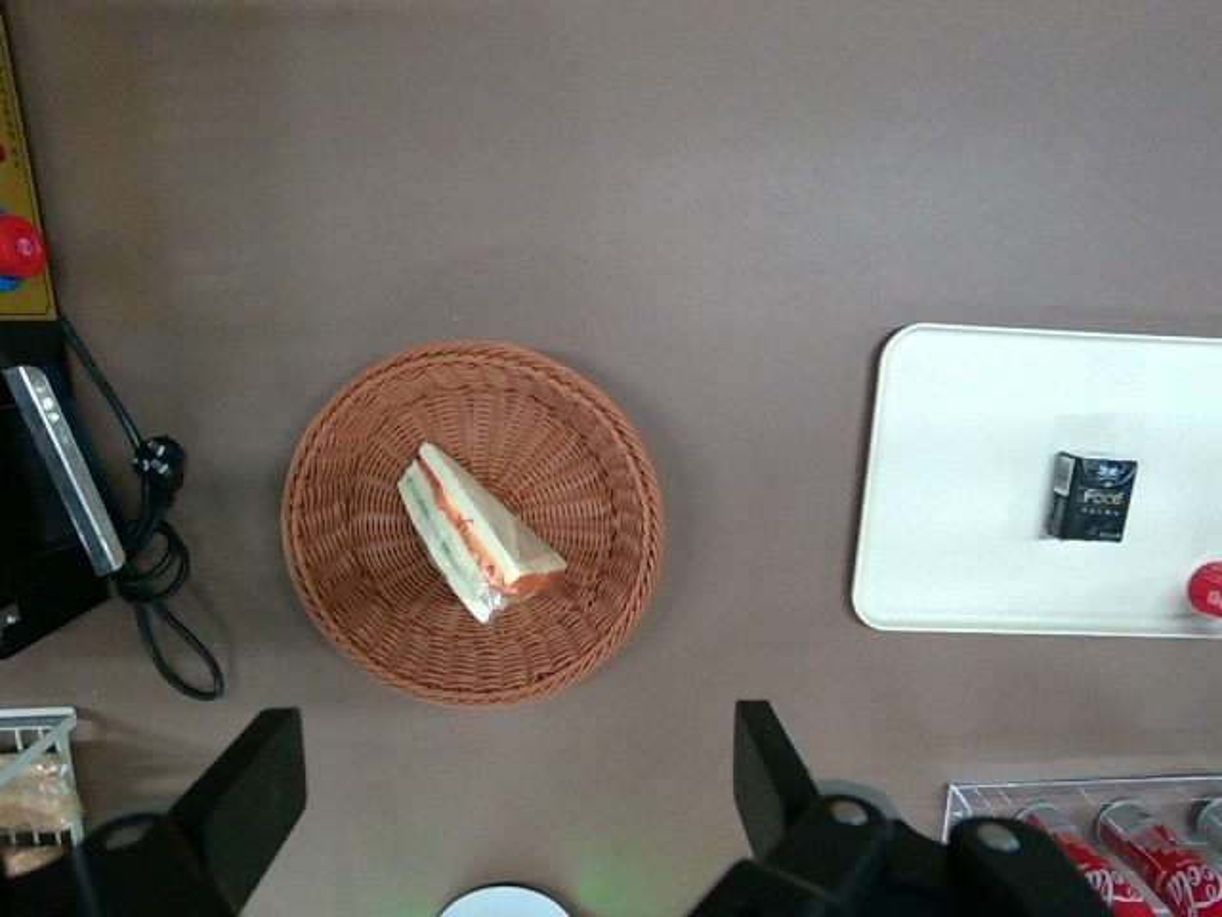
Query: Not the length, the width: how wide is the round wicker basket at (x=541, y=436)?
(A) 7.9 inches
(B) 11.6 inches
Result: (B)
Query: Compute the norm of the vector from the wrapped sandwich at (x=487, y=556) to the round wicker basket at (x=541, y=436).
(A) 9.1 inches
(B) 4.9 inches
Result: (B)
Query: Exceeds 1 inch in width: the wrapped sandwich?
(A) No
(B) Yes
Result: (B)
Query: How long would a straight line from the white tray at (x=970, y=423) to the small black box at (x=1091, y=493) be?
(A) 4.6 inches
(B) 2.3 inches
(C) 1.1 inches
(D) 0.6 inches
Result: (A)
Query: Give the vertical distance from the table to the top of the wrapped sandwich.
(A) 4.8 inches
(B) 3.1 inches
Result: (A)
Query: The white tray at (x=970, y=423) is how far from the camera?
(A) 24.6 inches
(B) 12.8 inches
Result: (A)
